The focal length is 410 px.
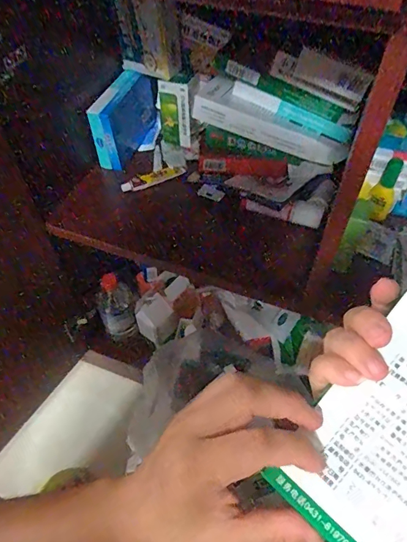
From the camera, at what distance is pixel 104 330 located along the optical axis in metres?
0.803

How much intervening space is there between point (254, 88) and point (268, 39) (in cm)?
6.3

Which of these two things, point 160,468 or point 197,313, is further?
point 197,313

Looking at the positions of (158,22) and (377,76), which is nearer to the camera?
(377,76)

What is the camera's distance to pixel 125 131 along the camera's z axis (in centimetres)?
68.4

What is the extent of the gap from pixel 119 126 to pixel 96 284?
0.908ft

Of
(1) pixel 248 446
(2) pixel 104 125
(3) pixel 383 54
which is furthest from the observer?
(2) pixel 104 125

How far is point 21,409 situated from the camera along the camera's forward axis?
2.550 feet

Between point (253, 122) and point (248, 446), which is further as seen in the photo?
point (253, 122)

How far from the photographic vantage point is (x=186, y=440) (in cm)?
20.9

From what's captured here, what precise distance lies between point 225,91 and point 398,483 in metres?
0.542

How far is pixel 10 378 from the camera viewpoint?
754mm

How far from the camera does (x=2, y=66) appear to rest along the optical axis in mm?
454

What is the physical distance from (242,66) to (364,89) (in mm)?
165

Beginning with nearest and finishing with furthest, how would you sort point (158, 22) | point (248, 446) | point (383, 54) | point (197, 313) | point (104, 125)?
1. point (248, 446)
2. point (383, 54)
3. point (158, 22)
4. point (104, 125)
5. point (197, 313)

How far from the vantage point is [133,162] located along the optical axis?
725 mm

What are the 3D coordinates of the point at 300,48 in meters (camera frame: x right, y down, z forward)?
(0.124, -0.286, 0.538)

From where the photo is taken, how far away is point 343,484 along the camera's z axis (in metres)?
0.209

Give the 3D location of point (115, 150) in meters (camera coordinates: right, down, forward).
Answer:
(-0.147, -0.200, 0.687)

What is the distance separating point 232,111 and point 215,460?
512 millimetres

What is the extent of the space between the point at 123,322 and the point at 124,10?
0.518 meters

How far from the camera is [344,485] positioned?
209 millimetres

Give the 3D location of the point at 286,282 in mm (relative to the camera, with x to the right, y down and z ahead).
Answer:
(144, 21, 708)
